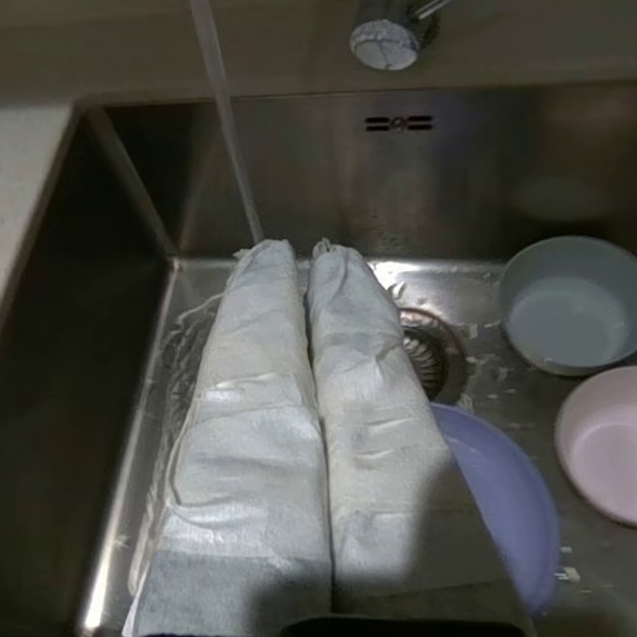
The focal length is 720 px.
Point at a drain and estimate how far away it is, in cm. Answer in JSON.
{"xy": [431, 344], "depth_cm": 63.4}
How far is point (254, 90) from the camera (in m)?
0.537
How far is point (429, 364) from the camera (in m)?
0.627
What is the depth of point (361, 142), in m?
0.561
